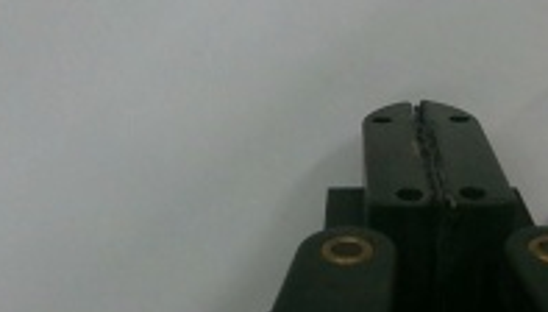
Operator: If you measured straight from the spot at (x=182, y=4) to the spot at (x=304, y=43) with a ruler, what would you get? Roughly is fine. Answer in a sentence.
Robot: The Euclidean distance from the spot at (x=182, y=4) to the spot at (x=304, y=43) measures 3 cm.
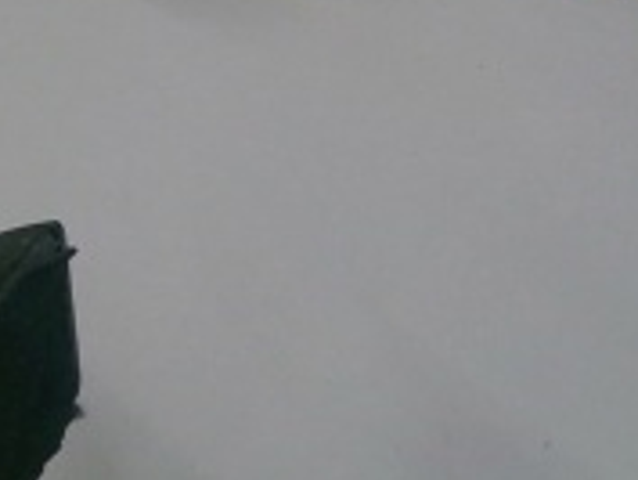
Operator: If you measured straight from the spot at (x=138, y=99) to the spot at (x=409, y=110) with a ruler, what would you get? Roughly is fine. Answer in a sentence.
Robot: The Euclidean distance from the spot at (x=138, y=99) to the spot at (x=409, y=110) measures 8 cm.
